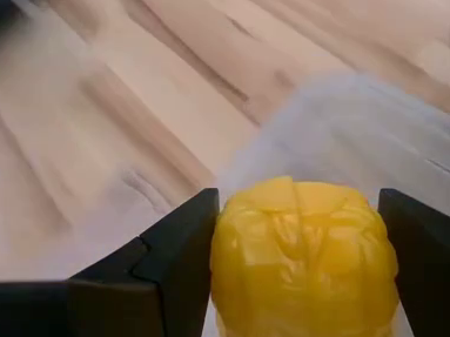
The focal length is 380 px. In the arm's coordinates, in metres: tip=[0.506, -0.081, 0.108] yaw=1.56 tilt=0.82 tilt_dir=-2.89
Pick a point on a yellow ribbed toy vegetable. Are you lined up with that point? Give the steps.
Yellow ribbed toy vegetable: pixel (303, 258)
Where the gripper would land if lowered vertically: (307, 204)
Offset right in the image ≈ 0.002 m
Offset up in the image ≈ -0.018 m
Image right, in the arm's axes = (cos(yaw), sin(yaw)) = (cos(1.56), sin(1.56)) = (0.011, 1.000)
Image up, in the arm's axes = (-sin(yaw), cos(yaw)) = (-1.000, 0.011)
Move = offset right * image right + offset up * image up = 0.002 * (0.011, 1.000) + (-0.018) * (-1.000, 0.011) = (0.018, 0.002) m
Target = tip + move = (0.506, -0.081) + (0.018, 0.002) = (0.524, -0.079) m
Length of the move = sqrt(0.018^2 + 0.002^2) = 0.018 m
Lined up (within 0.02 m)? 0.018 < 0.02, so yes
